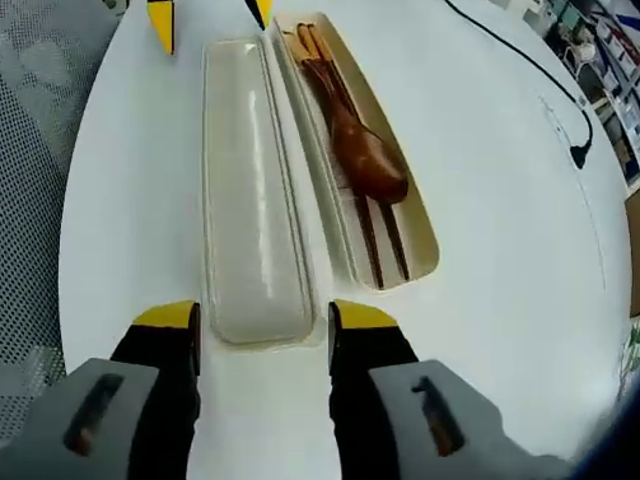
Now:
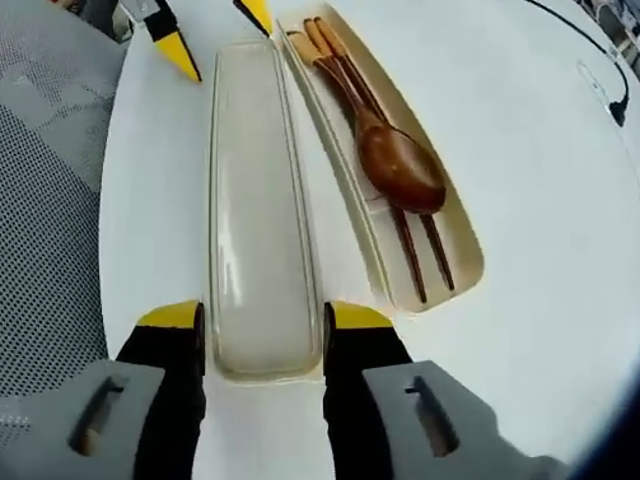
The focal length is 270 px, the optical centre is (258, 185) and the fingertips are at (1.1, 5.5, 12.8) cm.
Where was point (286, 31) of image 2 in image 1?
[282, 29]
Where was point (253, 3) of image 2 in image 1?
out of view
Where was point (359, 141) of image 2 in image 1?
[334, 136]
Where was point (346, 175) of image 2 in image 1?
[322, 163]
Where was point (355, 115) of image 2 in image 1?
[333, 113]
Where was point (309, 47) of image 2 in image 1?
[300, 48]
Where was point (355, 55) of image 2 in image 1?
[340, 62]
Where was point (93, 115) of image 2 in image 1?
[76, 77]
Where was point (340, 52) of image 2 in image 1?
[326, 57]
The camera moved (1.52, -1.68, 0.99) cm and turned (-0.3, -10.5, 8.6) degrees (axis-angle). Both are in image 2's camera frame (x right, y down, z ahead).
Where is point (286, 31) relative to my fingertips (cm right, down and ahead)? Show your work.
In image 1: (282, 29)
Lens distortion: too large to triangulate
Estimated depth ≈ 20.7 cm
Right of the camera ≈ 2.5 cm
Down from the camera ≈ -13.5 cm
From the fingertips = (right, down, depth) − fingertips = (2.5, -13.5, 20.7) − (1.1, 5.5, 12.8) = (1.4, -19.0, 7.9) cm
Would closing now pinch that exact spot? no
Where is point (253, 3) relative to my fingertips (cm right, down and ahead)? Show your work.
In image 1: out of view, so can't triangulate
Estimated depth ≈ 17.7 cm
Right of the camera ≈ -0.3 cm
Down from the camera ≈ -14.3 cm
From the fingertips = (right, down, depth) − fingertips = (-0.3, -14.3, 17.7) − (1.1, 5.5, 12.8) = (-1.4, -19.8, 4.9) cm
Would closing now pinch that exact spot? no
